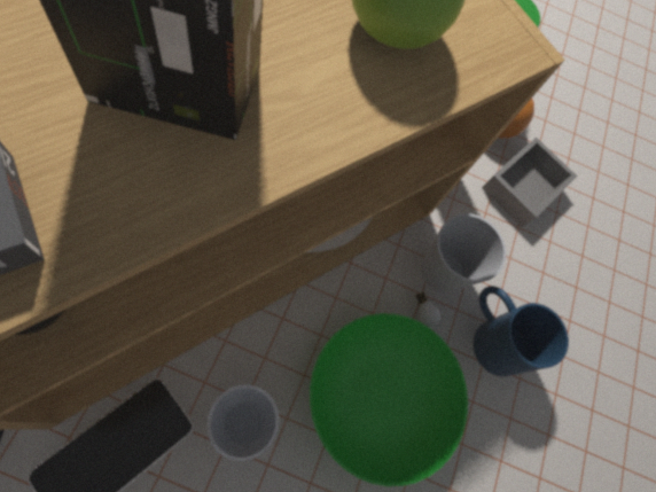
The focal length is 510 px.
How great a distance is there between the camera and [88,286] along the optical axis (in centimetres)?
28.0

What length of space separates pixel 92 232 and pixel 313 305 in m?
0.361

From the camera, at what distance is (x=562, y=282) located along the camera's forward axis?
0.685 m

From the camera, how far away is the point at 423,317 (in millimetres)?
618

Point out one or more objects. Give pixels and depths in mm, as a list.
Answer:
- mug (528, 334): 629 mm
- phone (109, 454): 532 mm
- tray (529, 182): 727 mm
- cup (243, 422): 565 mm

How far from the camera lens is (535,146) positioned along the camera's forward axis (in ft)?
2.351

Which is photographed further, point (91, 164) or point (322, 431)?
point (322, 431)

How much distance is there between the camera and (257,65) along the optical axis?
327mm

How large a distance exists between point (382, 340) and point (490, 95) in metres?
0.332

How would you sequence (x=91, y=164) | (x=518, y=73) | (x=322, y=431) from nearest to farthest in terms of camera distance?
(x=91, y=164) → (x=518, y=73) → (x=322, y=431)

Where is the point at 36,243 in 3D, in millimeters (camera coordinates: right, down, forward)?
(-154, -2, 274)

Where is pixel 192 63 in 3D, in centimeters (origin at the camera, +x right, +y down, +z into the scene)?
(-7.0, -9.4, 25.9)

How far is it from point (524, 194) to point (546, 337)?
222 mm

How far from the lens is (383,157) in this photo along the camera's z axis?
515 mm

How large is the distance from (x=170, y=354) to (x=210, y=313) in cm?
6.1

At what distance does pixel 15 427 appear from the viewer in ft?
1.480

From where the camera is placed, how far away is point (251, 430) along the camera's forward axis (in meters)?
0.563

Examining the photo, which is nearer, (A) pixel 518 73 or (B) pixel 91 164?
(B) pixel 91 164
